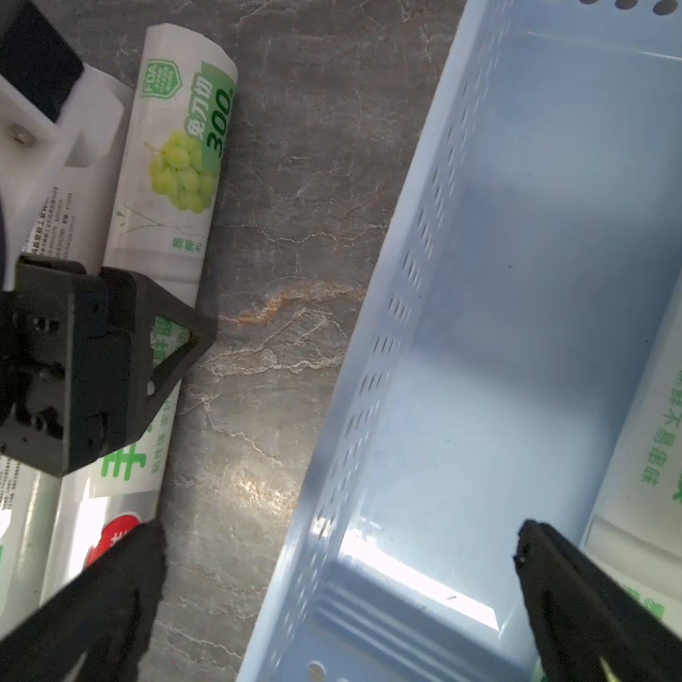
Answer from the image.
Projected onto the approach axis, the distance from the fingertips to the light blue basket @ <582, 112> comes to 147 mm.
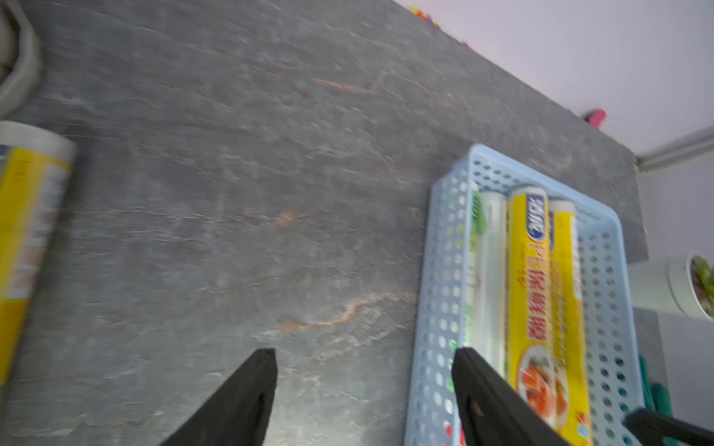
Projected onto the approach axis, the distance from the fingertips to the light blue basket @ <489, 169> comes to 219 mm.
